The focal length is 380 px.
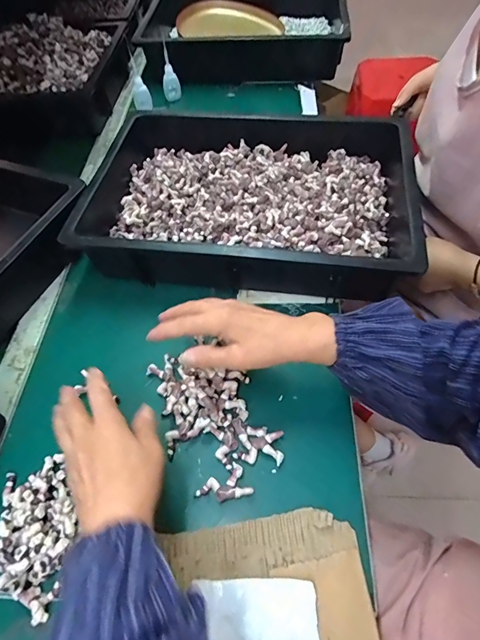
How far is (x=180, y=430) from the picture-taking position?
420mm

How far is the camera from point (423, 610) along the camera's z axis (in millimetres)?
378

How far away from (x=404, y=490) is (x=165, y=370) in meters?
0.841

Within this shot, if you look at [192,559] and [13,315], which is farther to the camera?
[13,315]

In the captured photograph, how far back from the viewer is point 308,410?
0.436 m

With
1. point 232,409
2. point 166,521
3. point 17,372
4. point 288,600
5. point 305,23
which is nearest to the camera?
point 288,600

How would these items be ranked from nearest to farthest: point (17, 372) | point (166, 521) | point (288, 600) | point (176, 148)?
point (288, 600) → point (166, 521) → point (17, 372) → point (176, 148)

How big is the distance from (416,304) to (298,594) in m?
0.470

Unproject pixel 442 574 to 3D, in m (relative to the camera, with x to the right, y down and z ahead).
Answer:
(0.208, 0.262, 0.391)

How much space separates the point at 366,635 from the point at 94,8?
135.2 centimetres

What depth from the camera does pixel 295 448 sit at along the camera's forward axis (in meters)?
0.412

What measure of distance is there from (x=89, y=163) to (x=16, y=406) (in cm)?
47.7

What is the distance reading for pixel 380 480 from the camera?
1008 millimetres

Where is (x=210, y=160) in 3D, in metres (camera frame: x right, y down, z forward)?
(-0.047, -0.256, 0.610)

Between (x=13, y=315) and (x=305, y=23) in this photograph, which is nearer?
(x=13, y=315)

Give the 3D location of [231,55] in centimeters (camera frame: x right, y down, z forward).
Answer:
(-2.0, -59.4, 85.4)

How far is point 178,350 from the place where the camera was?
48.0cm

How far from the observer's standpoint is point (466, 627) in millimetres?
344

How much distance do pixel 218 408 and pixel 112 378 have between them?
140 millimetres

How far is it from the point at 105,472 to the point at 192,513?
131 millimetres

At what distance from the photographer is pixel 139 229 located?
1.857 ft

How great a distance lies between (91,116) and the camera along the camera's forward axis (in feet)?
2.405

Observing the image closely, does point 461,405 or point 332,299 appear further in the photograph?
point 332,299
